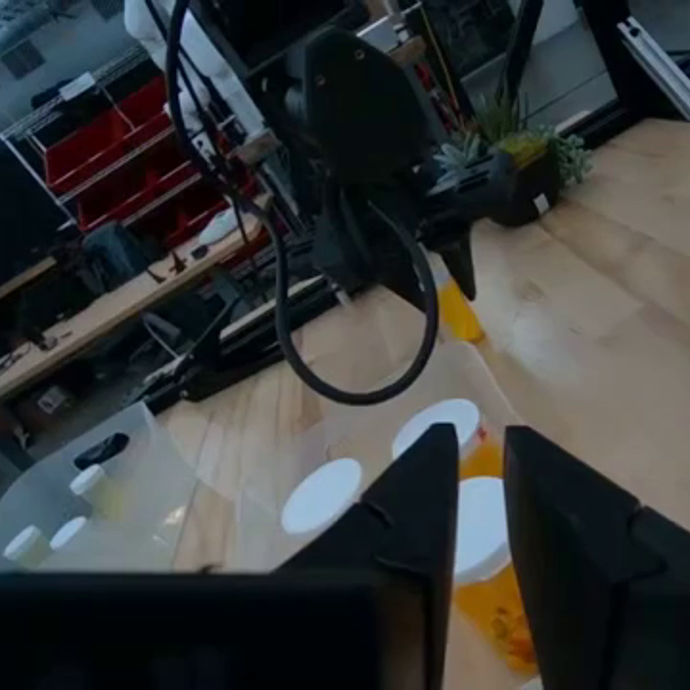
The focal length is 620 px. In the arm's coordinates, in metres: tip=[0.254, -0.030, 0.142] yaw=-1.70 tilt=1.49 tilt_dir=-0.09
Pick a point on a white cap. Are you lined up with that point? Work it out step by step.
White cap: pixel (324, 495)
Where the gripper would land, going straight down: below the picture
Error right in the picture ≈ -0.113 m
Error up in the picture ≈ 0.145 m
Picture right, in the arm's axes = (cos(yaw), sin(yaw)) = (cos(-1.70), sin(-1.70)) = (-0.129, -0.992)
Picture up, in the arm's axes = (-sin(yaw), cos(yaw)) = (0.992, -0.129)
Move = error right × picture right + error up × picture up = -0.113 × (-0.129, -0.992) + 0.145 × (0.992, -0.129) = (0.158, 0.093) m
Target = tip + move = (0.254, -0.030) + (0.158, 0.093) = (0.412, 0.063) m
Distance to move = √(0.158² + 0.093²) = 0.183 m
Lined up (within 0.02 m)? 0.183 ≥ 0.02, so no
